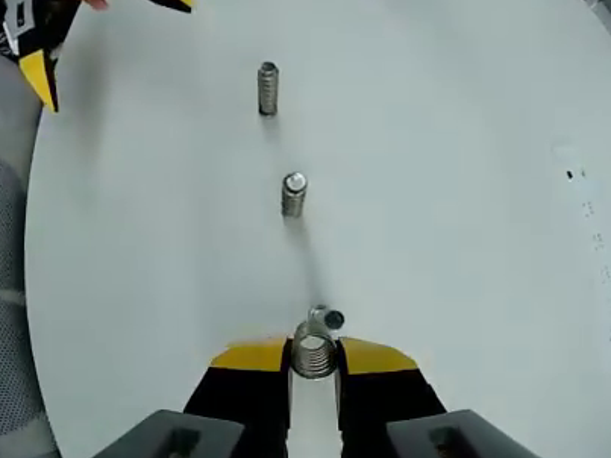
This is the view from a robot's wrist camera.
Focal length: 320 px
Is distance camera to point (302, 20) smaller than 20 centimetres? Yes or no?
no
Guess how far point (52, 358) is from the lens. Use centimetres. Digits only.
18.2
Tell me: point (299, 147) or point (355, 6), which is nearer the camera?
point (299, 147)
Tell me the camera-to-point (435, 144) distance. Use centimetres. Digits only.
27.5
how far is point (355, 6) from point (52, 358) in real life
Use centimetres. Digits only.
48.3
